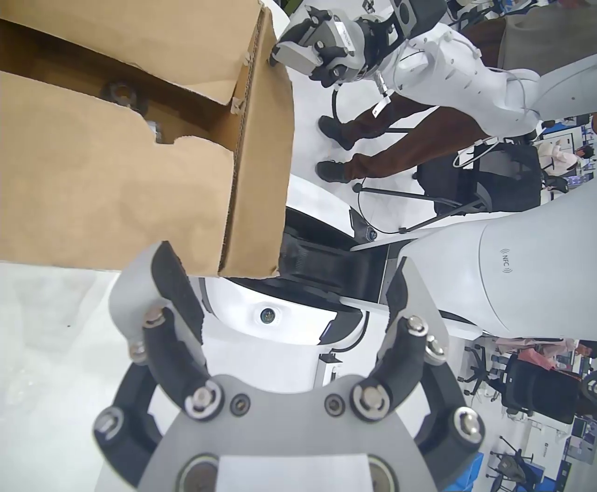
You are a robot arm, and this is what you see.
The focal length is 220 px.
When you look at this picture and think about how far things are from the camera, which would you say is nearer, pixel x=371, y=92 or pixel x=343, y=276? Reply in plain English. Of pixel x=371, y=92 and pixel x=343, y=276, the one in front from the camera's view is pixel x=343, y=276.
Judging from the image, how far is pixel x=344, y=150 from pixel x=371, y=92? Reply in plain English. A string stretched from pixel x=344, y=150 to pixel x=371, y=92 would measure 540 millimeters.
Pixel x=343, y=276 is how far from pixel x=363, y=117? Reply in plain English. Measured in 3D, the distance from pixel x=363, y=117 to pixel x=343, y=276 is 885 millimeters.
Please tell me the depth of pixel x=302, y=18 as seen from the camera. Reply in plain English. The scene depth at pixel x=302, y=18 is 209 millimeters.
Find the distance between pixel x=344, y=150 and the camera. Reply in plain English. In this image, the depth of pixel x=344, y=150 is roughly 1369 millimeters.
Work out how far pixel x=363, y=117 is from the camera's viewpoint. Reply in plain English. As far as I can tell, pixel x=363, y=117 is 1163 millimeters from the camera.
